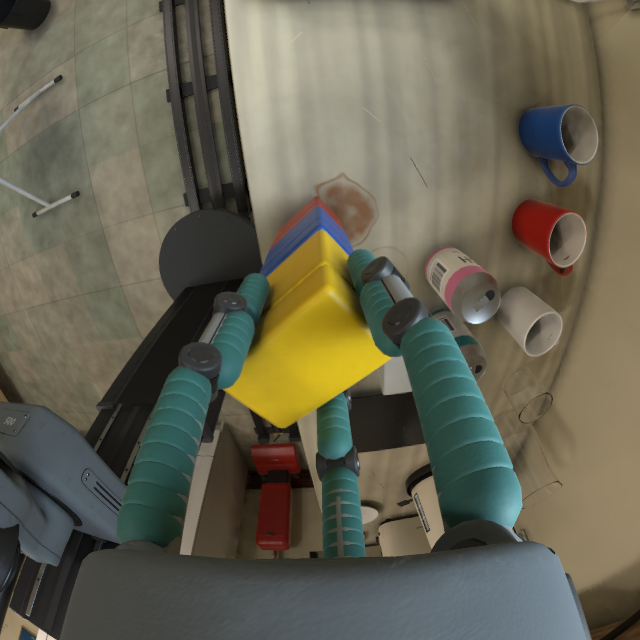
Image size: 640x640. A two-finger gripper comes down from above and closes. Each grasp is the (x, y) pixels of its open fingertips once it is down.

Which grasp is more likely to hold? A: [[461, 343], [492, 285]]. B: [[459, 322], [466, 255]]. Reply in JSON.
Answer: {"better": "B", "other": "blocked"}

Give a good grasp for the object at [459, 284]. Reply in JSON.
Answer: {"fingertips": [[444, 316], [491, 264]]}

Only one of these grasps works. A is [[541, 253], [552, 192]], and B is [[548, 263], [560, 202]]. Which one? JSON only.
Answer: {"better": "B", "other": "finger_hits_object"}

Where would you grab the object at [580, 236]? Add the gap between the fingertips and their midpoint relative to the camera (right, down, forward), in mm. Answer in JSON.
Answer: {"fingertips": [[544, 262], [564, 204]], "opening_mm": 90, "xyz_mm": [324, -119, 328]}

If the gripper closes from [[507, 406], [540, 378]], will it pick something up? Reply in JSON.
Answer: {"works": true}

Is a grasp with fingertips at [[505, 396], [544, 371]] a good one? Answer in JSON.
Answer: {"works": false, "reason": "slips"}

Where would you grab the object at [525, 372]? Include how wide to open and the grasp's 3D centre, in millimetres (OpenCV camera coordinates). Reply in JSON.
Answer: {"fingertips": [[507, 404], [543, 377]], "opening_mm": 87, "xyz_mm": [388, 134, 482]}

